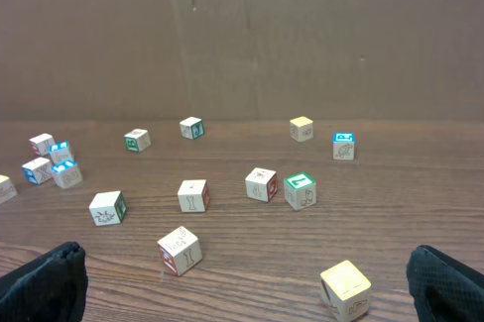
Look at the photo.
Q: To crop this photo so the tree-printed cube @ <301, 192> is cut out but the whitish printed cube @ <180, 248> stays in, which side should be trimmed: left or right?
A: right
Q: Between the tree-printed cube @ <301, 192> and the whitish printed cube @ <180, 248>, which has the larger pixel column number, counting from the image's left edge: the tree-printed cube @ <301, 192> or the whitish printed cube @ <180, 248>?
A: the tree-printed cube
